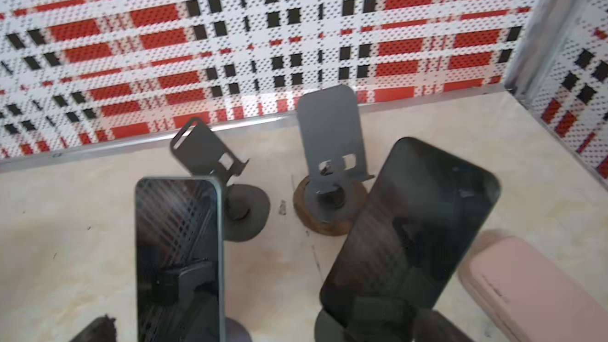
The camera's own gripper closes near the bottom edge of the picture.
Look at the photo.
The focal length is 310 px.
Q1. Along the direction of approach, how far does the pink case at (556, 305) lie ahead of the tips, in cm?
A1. About 11.8 centimetres.

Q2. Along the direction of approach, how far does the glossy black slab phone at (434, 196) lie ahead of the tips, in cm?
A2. About 11.7 centimetres.

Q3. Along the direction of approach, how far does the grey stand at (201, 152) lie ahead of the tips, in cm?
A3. About 25.1 centimetres.

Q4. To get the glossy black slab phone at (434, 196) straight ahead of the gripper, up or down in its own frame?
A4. Down.

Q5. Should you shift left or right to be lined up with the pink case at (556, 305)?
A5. Right.

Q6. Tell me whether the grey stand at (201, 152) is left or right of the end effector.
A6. Left.

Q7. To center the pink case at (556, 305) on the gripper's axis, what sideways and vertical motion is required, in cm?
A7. Right by 25.0 centimetres and down by 13.3 centimetres.

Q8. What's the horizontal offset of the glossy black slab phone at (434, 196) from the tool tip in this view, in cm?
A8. Right by 11.7 centimetres.

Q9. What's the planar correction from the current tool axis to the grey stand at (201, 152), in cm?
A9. Left by 6.8 centimetres and down by 5.8 centimetres.

